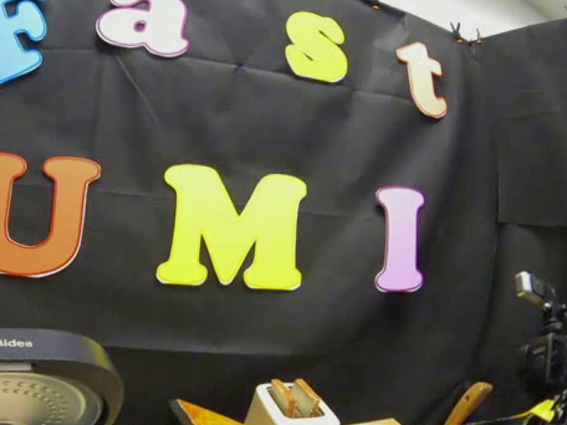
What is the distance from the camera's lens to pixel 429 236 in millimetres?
1016

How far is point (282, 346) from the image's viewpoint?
869mm

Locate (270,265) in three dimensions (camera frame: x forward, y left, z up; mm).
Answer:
(886, 27, -131)

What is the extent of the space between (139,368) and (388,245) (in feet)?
2.193

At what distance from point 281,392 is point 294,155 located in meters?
0.580

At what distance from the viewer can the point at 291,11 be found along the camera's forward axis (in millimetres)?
982

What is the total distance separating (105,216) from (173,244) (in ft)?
0.532

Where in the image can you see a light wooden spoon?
(469, 404)

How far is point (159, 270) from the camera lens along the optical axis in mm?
806

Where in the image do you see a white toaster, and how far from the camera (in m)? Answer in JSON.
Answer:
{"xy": [291, 415], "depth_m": 0.598}

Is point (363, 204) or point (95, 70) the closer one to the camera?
point (95, 70)

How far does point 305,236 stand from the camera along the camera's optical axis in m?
0.919

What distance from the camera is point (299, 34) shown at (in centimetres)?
97.5

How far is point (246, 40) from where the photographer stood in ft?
3.034

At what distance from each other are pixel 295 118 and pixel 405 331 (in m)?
0.647

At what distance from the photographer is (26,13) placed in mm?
699

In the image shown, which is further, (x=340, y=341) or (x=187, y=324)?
(x=340, y=341)

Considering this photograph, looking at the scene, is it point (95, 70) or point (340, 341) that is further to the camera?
point (340, 341)

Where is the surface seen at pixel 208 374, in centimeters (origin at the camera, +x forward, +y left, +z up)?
(80.7, 14.0, -40.4)
